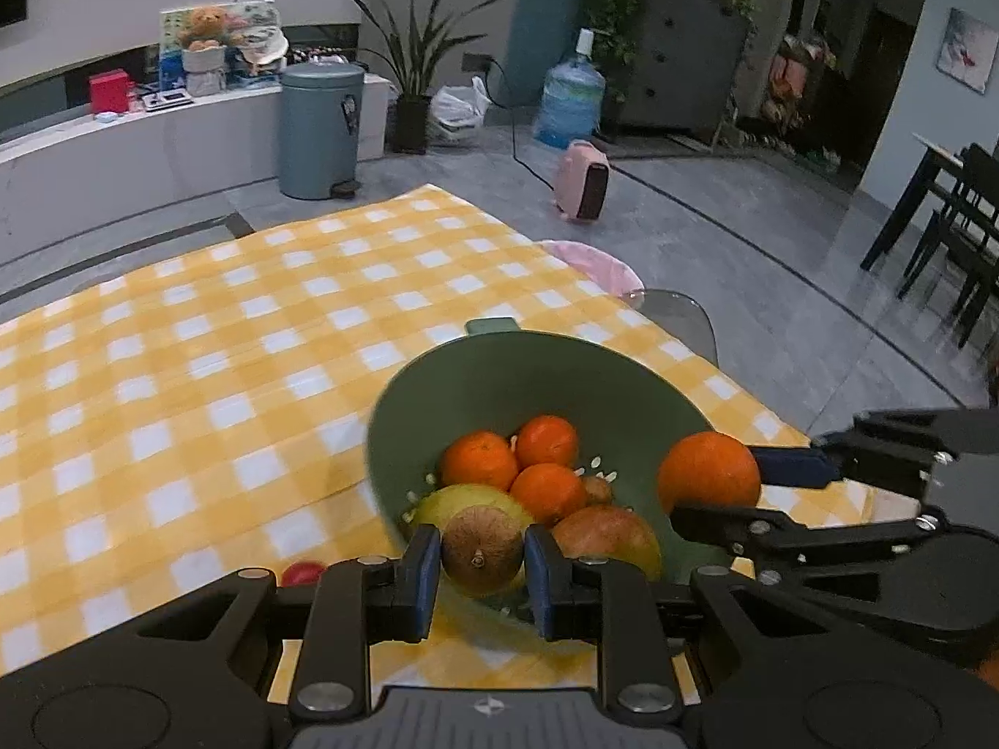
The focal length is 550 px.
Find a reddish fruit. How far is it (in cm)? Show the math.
Location: (607, 531)
Edges: (558, 522), (660, 549)
Apparent span = sqrt((660 - 558)**2 + (549 - 522)**2) = 106 px
True span ~ 5.6 cm
Distance from the camera = focal length * true span / apparent span = 550 * 5.6 / 106 = 29.1 cm
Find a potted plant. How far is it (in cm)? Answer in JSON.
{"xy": [416, 58], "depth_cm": 169.8}
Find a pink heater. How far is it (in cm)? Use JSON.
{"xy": [582, 181], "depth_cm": 154.5}
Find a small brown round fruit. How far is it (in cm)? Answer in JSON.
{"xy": [481, 547], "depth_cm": 14.1}
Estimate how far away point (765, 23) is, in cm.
309.9
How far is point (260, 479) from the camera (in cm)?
32.2
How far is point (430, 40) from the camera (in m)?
1.644
